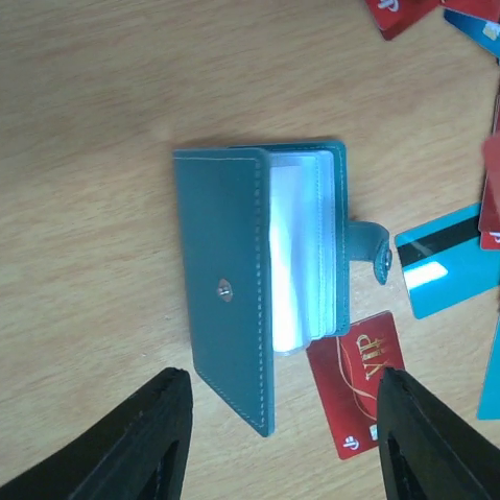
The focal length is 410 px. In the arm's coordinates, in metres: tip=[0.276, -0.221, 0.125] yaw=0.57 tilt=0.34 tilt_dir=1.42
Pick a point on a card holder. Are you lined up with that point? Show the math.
Card holder: pixel (251, 192)
Where the gripper would land: (254, 317)
Offset right in the image ≈ 0.000 m
Offset up in the image ≈ 0.042 m
Image right, in the arm's axes = (cos(yaw), sin(yaw)) = (cos(0.57), sin(0.57)) = (0.842, 0.540)
Image up, in the arm's axes = (-sin(yaw), cos(yaw)) = (-0.540, 0.842)
Move = offset right · image right + offset up · image up = 0.000 · (0.842, 0.540) + 0.042 · (-0.540, 0.842) = (-0.023, 0.035) m
New position = tip + move = (0.276, -0.221) + (-0.023, 0.035) = (0.253, -0.186) m
Distance to move = √((-0.023)² + 0.035²) = 0.042 m
Lined up (within 0.02 m)? 0.042 ≥ 0.02, so no
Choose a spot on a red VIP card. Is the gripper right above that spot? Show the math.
Red VIP card: pixel (349, 363)
Where the gripper would land: (254, 317)
Offset right in the image ≈ 0.065 m
Offset up in the image ≈ -0.061 m
Image right, in the arm's axes = (cos(yaw), sin(yaw)) = (cos(0.57), sin(0.57)) = (0.842, 0.540)
Image up, in the arm's axes = (-sin(yaw), cos(yaw)) = (-0.540, 0.842)
Move = offset right · image right + offset up · image up = 0.065 · (0.842, 0.540) + (-0.061) · (-0.540, 0.842) = (0.088, -0.016) m
New position = tip + move = (0.276, -0.221) + (0.088, -0.016) = (0.364, -0.237) m
Distance to move = √(0.088² + (-0.016)²) = 0.089 m
Lined up (within 0.02 m)? 0.089 ≥ 0.02, so no
